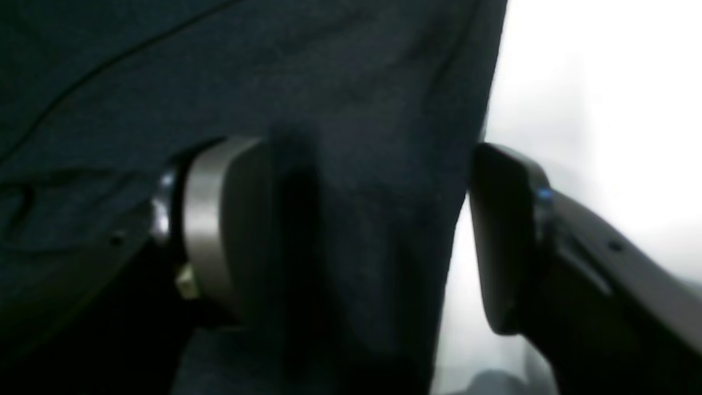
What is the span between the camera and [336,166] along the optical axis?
12.3 cm

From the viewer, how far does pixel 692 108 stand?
0.351 ft

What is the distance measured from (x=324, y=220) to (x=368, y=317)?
0.033m

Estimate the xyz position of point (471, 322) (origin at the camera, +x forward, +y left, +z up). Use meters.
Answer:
(0.126, -0.036, -0.037)

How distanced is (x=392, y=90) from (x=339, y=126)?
1.9 centimetres

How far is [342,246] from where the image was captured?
125mm

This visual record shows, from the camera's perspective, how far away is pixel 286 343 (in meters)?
0.141

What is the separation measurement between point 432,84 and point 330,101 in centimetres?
3.1

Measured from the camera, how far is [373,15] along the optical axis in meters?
0.134

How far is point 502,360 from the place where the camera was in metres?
0.124

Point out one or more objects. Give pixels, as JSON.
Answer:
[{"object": "shirt", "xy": [214, 29]}]

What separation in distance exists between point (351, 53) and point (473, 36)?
0.035 metres

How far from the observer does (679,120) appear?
4.26 inches

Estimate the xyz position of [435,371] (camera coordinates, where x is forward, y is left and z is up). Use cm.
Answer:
(13.0, -2.6, -5.3)

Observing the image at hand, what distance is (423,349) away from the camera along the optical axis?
12.9 cm
